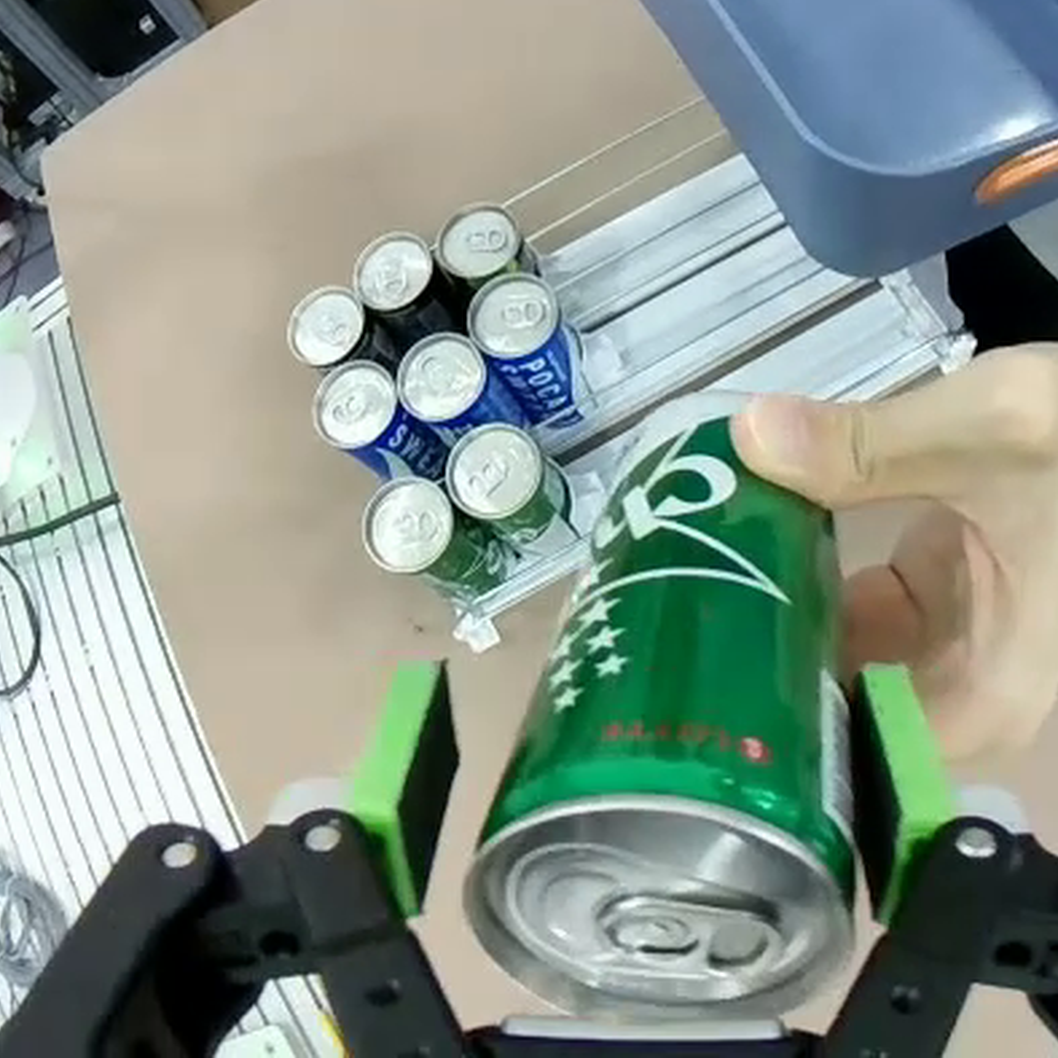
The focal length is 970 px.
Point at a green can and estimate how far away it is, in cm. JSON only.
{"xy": [691, 699], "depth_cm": 11.0}
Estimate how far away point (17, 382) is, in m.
0.86
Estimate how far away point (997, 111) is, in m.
0.40
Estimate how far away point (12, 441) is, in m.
0.85
